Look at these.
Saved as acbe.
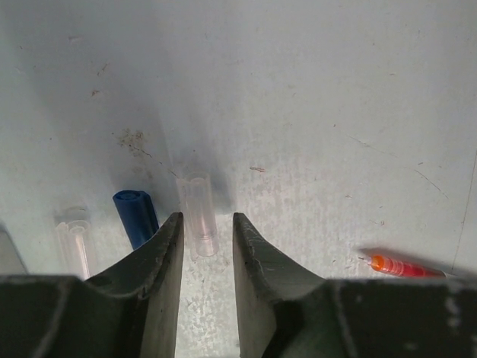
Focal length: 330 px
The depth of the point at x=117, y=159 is 13.3 cm.
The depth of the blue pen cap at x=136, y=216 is 13.7 cm.
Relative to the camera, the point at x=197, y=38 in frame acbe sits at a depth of 12.1 cm.
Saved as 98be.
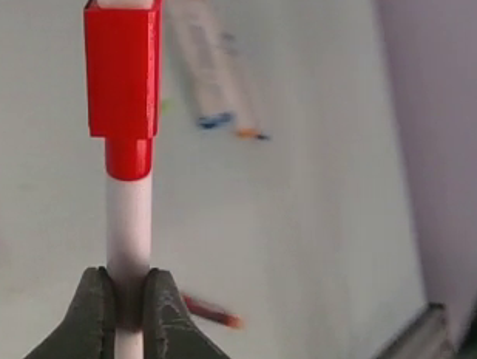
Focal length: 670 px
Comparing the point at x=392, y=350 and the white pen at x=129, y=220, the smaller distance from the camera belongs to the white pen at x=129, y=220.
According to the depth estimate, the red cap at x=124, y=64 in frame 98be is 10.6 cm from the camera.
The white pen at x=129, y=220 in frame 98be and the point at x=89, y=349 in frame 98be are 3.3 cm apart.
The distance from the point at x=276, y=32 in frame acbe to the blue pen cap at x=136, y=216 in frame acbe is 9.4 cm.
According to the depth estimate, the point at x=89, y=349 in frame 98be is 9.4 cm from the camera.
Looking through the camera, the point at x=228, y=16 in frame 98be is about 52.5 cm away.
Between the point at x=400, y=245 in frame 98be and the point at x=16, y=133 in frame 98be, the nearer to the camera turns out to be the point at x=16, y=133 in frame 98be.
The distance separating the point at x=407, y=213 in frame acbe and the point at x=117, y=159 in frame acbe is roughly 15.7 cm.
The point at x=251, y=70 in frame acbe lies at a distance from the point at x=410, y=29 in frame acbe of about 7.0 cm.
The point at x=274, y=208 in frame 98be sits 55.0 cm from the camera.
